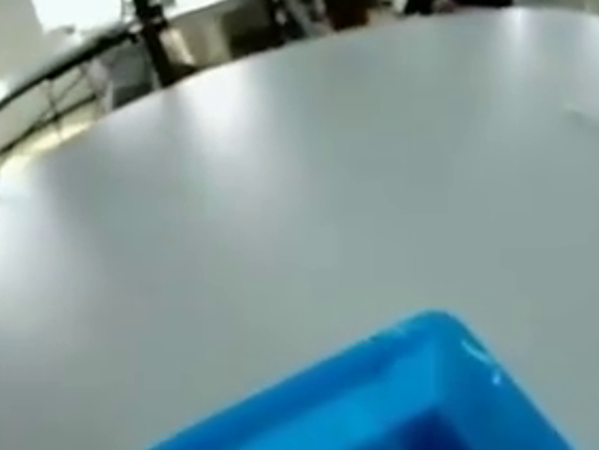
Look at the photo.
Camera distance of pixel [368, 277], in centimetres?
24.1cm
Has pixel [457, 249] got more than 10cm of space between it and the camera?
yes
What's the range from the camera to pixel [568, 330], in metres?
0.187m
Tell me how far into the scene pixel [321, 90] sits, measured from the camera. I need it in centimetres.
48.7cm
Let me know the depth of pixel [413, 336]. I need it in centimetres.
14.1cm
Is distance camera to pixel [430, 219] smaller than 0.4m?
yes
